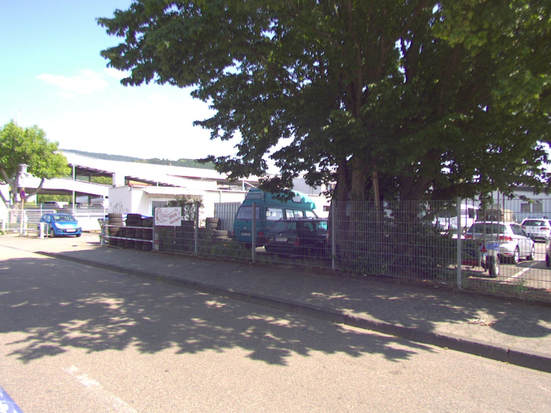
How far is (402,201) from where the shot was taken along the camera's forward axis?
8482 mm

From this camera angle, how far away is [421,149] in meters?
6.29

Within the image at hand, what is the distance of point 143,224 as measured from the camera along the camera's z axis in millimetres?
13402

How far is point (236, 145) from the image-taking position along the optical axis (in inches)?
441

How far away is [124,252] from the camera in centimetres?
1340

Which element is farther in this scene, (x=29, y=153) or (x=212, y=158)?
(x=29, y=153)

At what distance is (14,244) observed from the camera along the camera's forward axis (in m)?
18.7

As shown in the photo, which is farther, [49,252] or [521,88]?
[49,252]

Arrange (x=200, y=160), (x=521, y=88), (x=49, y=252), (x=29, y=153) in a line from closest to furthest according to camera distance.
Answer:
(x=521, y=88) → (x=200, y=160) → (x=49, y=252) → (x=29, y=153)

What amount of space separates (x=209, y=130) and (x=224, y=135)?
0.45 meters

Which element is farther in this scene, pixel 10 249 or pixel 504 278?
pixel 10 249

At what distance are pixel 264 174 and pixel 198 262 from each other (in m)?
3.46

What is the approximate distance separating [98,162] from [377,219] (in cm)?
4427

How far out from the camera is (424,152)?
625 cm

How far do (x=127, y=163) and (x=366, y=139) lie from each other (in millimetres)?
50067

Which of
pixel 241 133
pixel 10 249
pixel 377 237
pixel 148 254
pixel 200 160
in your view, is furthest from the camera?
pixel 10 249

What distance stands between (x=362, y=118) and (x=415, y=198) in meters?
2.95

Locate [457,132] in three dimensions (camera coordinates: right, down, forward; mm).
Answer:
(3376, -1333, 6738)

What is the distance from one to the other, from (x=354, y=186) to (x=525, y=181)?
321cm

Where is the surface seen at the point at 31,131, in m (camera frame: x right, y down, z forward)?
(-22.34, -6.69, 33.56)

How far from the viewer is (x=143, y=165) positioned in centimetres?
5243

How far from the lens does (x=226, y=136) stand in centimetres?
1067

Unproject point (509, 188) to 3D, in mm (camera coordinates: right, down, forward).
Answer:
(4146, -307, 6423)
